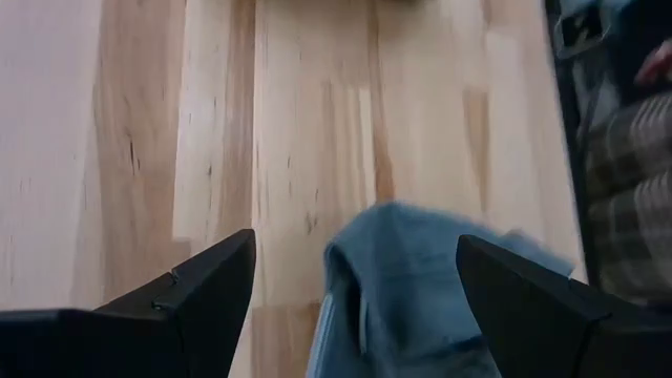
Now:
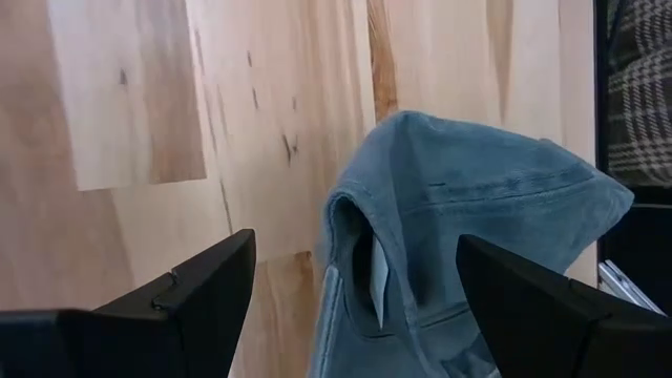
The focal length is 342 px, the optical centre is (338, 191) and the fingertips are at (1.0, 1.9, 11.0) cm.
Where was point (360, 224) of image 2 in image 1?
[349, 273]
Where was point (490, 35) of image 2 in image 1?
[471, 146]
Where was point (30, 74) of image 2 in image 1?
[160, 165]
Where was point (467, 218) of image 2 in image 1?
[436, 282]
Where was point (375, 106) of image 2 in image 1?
[376, 199]
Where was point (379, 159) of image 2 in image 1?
[362, 226]
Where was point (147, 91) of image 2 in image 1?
[222, 180]
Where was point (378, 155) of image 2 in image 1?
[362, 224]
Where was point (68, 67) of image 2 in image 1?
[181, 163]
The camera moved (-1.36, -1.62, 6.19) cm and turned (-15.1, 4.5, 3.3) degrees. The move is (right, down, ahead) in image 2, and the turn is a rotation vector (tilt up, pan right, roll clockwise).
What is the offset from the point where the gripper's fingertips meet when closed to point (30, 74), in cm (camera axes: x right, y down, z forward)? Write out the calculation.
Same point in image 1: (160, 165)
Lens distortion: small
With the camera's turn undone = (160, 165) rotated by (15.1, -4.5, -3.3) degrees = (109, 79)
Disparity in x = 109 − 30 = 79 px
Pixels from centre = 109 − 338 = -229 px
Depth = (focal length × move right − pixels from centre × move ahead) / disparity = (342 × (-1.36) − (-229) × 6.19) / 79 = (-465.12 − (-1417.51)) / 79 = 952.39 / 79 = 12.1 cm
Right of the camera = (x − centre x) × depth / focal length = (30 − 338) × 12.1 / 342 = -10.9 cm
Down from the camera = (y − centre y) × depth / focal length = (74 − 191) × 12.1 / 342 = -4.1 cm
Offset = (right, down, depth) − fingertips = (-10.9, -4.1, 12.1) − (1.0, 1.9, 11.0) = (-11.9, -6.0, 1.1) cm
Is that point where the fingertips would close? no
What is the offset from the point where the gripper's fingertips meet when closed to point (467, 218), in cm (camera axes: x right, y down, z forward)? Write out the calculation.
Same point in image 1: (436, 282)
Lens distortion: small
With the camera's turn undone = (436, 282) rotated by (15.1, -4.5, -3.3) degrees = (407, 184)
Disparity in x = 407 − 467 = -60 px
Pixels from centre = 407 − 338 = 69 px
Depth = (focal length × move right − pixels from centre × move ahead) / disparity = (342 × (-1.36) − 69 × 6.19) / (-60) = (-465.12 − 427.11) / (-60) = -892.23 / (-60) = 14.9 cm
Right of the camera = (x − centre x) × depth / focal length = (467 − 338) × 14.9 / 342 = 5.6 cm
Down from the camera = (y − centre y) × depth / focal length = (218 − 191) × 14.9 / 342 = 1.2 cm
Offset = (right, down, depth) − fingertips = (5.6, 1.2, 14.9) − (1.0, 1.9, 11.0) = (4.6, -0.7, 3.9) cm
Is that point where the fingertips would close? no
